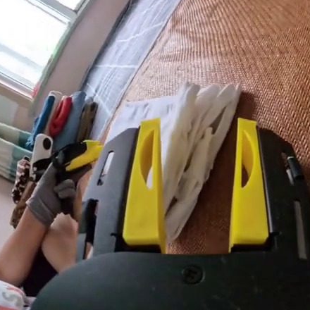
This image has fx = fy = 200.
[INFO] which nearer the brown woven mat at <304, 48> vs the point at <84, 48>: the brown woven mat at <304, 48>
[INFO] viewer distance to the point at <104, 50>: 2.18 m
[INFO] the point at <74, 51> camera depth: 2.30 m
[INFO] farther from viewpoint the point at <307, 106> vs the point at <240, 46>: the point at <240, 46>
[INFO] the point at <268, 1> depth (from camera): 0.27 m
